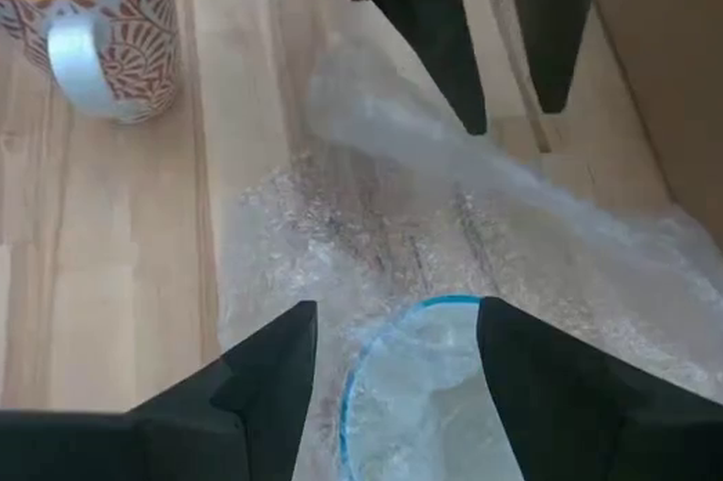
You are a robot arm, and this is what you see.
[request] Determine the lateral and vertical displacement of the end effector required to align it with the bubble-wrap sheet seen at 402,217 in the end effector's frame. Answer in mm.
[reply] 18 millimetres to the right and 28 millimetres down
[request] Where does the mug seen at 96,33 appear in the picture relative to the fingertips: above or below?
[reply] above
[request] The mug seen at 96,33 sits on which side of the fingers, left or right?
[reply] left
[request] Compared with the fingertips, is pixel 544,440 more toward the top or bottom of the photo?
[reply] bottom
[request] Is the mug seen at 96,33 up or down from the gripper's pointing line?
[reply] up
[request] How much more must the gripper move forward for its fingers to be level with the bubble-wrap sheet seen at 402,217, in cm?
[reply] 16.2 centimetres
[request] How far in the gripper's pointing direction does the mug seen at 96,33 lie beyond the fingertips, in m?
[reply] 0.110 metres
